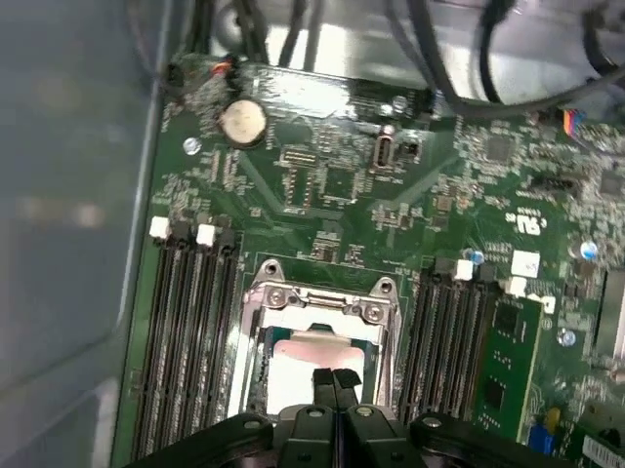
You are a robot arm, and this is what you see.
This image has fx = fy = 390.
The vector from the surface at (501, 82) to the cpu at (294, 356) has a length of seventeen centimetres.
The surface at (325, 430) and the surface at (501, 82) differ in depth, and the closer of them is the surface at (325, 430).
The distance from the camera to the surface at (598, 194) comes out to nineteen centimetres.
